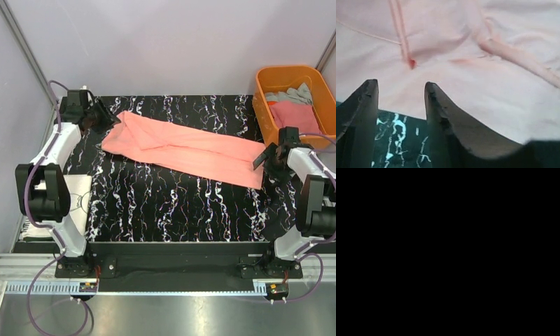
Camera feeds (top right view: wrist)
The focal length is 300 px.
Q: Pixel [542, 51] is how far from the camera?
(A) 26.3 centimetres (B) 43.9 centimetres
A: (B) 43.9 centimetres
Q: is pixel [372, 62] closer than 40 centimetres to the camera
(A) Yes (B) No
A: (A) Yes
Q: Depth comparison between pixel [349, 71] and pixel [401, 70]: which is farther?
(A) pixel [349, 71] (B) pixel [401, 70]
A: (B) pixel [401, 70]
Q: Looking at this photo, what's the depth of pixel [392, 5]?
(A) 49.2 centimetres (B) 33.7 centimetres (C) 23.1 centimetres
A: (C) 23.1 centimetres
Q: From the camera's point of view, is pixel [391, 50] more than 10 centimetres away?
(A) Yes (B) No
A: (A) Yes
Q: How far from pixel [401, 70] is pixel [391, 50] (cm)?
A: 2.3 centimetres
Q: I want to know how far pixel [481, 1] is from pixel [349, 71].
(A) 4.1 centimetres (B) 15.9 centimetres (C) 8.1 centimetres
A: (B) 15.9 centimetres
